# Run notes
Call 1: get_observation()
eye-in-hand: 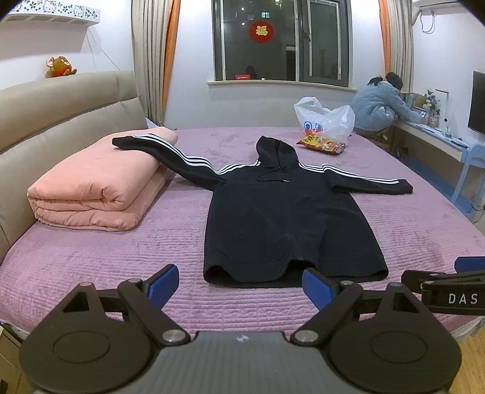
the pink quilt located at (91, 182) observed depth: 58.1 cm
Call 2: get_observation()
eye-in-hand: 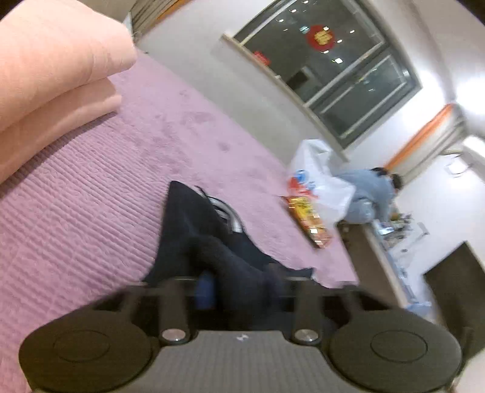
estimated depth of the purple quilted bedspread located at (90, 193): 27.3 cm
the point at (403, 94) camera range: 168.2 cm
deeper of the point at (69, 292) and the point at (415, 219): the point at (415, 219)
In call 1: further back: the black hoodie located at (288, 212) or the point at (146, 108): the point at (146, 108)
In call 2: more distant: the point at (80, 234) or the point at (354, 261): the point at (354, 261)
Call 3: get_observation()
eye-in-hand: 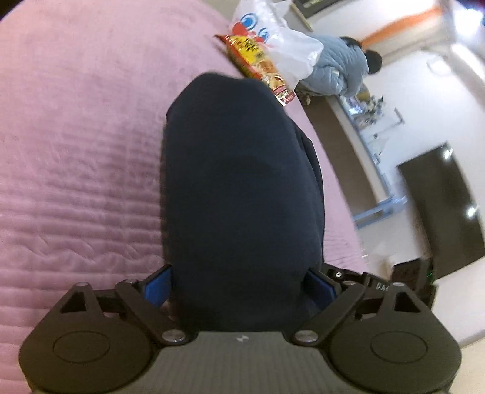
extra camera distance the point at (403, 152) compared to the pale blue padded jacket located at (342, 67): 44.8 cm
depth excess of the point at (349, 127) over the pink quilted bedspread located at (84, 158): 123.6 cm
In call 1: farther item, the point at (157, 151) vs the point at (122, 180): the point at (157, 151)
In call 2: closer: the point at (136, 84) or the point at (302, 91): the point at (136, 84)
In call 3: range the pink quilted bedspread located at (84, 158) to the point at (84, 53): 11.7 cm
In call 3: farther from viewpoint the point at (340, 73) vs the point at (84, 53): the point at (340, 73)
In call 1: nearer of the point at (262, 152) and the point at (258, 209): the point at (258, 209)
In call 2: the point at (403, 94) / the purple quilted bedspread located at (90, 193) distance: 269.3 cm
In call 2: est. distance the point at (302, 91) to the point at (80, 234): 201.9 cm
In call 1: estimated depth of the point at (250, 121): 230.4 cm
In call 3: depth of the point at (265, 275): 12.6 cm
